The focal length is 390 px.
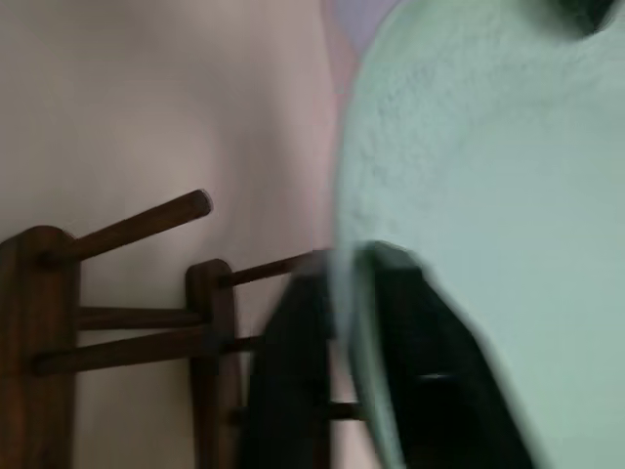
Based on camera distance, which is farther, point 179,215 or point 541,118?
point 541,118

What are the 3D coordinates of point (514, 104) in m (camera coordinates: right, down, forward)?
(0.075, -0.047, 0.138)

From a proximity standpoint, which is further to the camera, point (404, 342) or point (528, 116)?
point (528, 116)

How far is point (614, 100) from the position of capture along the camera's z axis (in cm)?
15.1

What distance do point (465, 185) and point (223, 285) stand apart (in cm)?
14.8

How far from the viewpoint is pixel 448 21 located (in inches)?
4.39

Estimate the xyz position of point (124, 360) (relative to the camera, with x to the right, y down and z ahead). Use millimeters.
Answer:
(-57, 39, 120)

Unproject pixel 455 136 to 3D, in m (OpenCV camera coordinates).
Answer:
(0.048, -0.032, 0.125)

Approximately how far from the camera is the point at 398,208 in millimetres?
110

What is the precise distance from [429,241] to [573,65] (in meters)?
0.10

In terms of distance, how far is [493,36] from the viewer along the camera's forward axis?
0.406 feet

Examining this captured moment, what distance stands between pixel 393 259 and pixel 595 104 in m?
0.13

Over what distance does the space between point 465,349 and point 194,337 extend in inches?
2.98

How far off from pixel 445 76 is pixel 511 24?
32mm

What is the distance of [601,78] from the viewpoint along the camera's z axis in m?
0.15

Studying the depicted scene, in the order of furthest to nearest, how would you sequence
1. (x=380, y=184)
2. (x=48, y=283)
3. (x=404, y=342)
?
1. (x=48, y=283)
2. (x=380, y=184)
3. (x=404, y=342)

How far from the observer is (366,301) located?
80mm

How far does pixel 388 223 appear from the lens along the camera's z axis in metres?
0.11

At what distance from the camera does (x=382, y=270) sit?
79 mm

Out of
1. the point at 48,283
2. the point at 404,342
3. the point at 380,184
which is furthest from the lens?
the point at 48,283

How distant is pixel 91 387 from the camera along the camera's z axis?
15.9 cm

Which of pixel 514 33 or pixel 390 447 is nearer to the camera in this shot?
pixel 390 447
